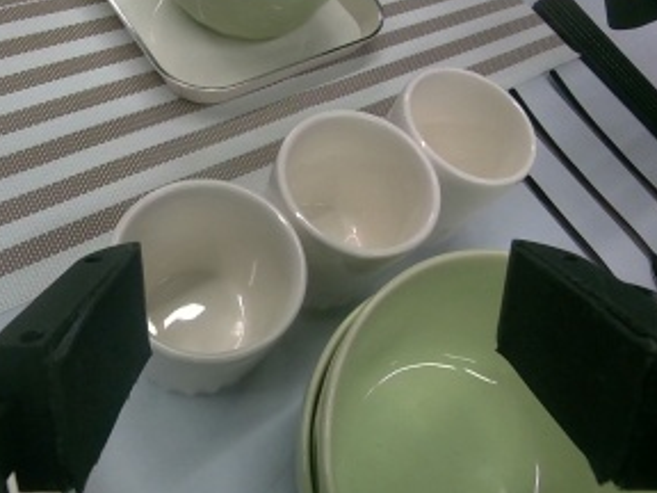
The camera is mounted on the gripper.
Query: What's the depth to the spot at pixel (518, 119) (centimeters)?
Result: 22.8 centimetres
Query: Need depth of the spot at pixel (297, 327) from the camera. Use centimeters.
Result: 22.4 centimetres
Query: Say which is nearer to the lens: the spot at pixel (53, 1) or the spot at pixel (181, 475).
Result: The spot at pixel (181, 475)
